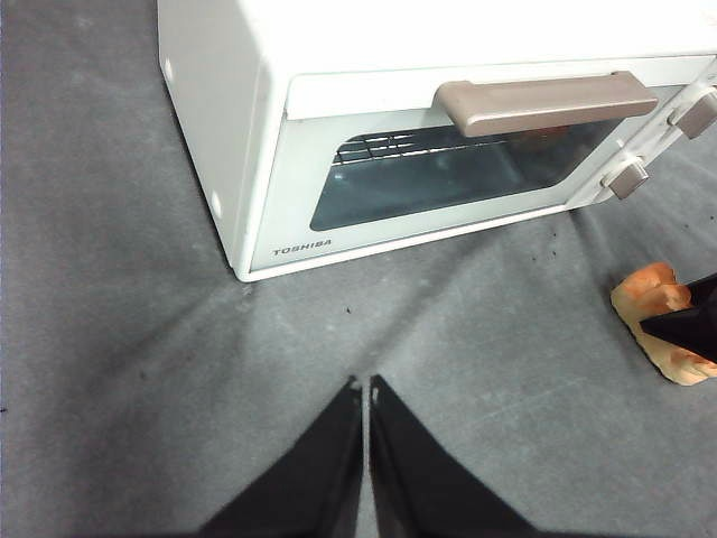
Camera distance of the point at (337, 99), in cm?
approx. 21.9 centimeters
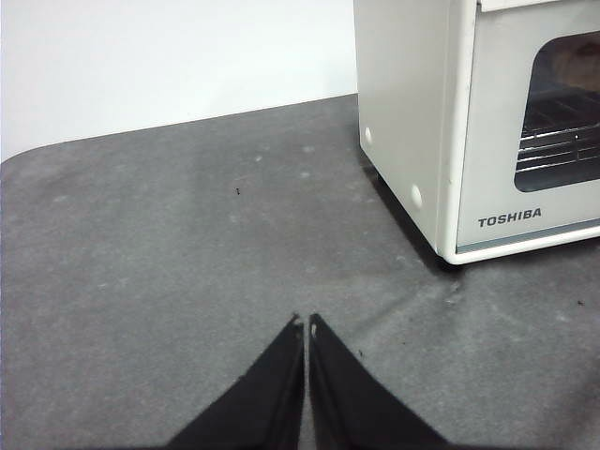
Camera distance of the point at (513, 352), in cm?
approx. 24.8 centimeters
